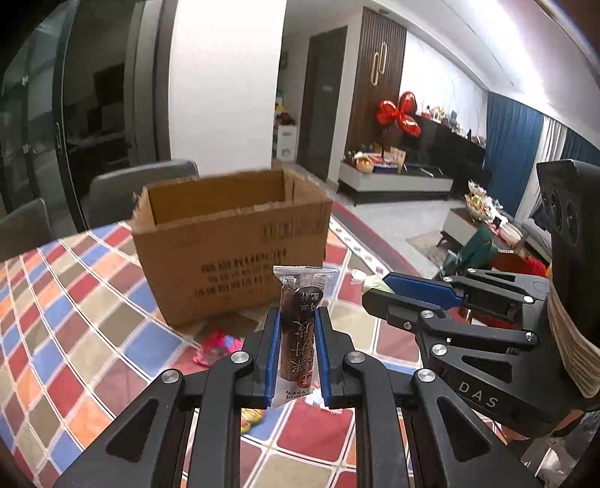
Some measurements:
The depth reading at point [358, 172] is 213.3 cm.
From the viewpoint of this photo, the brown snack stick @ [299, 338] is 12.3 cm away.
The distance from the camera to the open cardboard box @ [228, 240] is 23.4 cm.
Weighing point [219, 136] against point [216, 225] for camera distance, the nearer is point [216, 225].
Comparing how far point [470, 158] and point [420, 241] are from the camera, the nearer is point [420, 241].
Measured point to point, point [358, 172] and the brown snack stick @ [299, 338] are 227.1 cm apart.
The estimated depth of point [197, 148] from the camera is 108.3 cm.
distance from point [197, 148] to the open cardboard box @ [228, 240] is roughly 112.8 cm
